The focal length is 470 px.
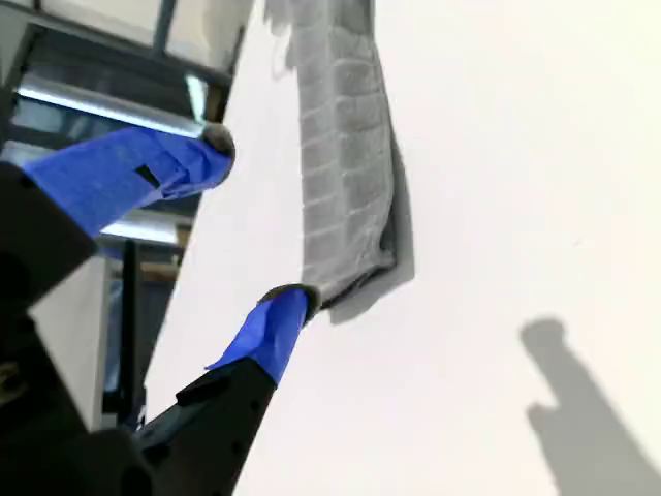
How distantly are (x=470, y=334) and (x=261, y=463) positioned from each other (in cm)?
26.7

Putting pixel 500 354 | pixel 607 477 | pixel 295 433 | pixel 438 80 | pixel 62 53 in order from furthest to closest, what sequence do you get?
pixel 62 53
pixel 295 433
pixel 438 80
pixel 500 354
pixel 607 477

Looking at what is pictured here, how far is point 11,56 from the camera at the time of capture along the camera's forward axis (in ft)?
7.682

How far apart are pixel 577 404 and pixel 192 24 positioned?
2.554 meters

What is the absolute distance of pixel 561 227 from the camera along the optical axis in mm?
189

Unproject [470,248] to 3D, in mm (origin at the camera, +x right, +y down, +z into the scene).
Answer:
(68, 0, 232)

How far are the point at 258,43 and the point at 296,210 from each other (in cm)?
34.5

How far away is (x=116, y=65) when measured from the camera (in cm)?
258.3

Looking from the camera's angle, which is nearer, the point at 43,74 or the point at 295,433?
the point at 295,433

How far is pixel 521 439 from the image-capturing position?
19.1cm

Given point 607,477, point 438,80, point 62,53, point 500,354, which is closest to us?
point 607,477

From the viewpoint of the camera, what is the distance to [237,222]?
2.028ft

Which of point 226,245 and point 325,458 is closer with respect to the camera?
point 325,458

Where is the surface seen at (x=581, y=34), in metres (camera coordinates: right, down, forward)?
(0.101, -0.087, 0.192)

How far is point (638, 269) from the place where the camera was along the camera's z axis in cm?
16.1

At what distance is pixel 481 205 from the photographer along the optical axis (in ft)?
0.754

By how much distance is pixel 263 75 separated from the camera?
61.0cm

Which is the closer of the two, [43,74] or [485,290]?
[485,290]

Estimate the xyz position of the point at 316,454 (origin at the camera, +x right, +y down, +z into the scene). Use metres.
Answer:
(-0.012, 0.144, 0.328)

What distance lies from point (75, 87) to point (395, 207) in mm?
2843

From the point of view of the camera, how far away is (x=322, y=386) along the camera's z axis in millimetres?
337

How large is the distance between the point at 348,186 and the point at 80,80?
2.816 m

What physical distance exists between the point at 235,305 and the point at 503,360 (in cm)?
40.7
